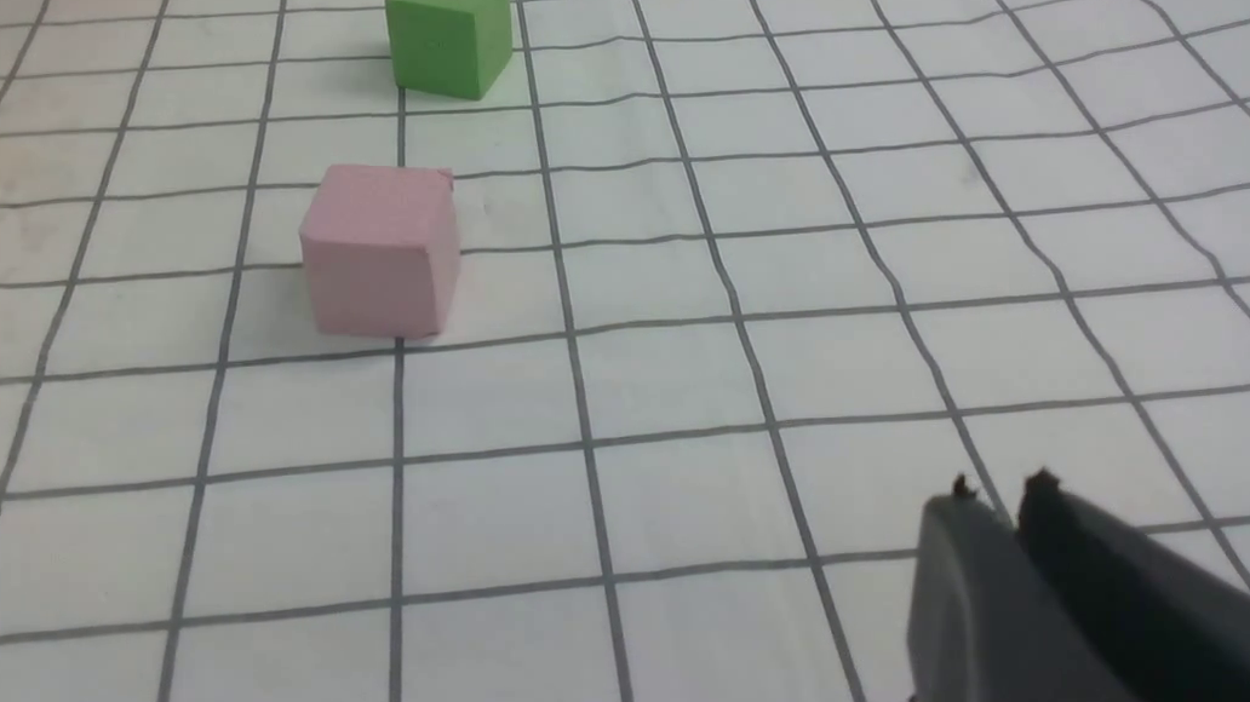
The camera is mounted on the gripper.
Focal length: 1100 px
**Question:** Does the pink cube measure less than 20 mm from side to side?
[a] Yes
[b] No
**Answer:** [b] No

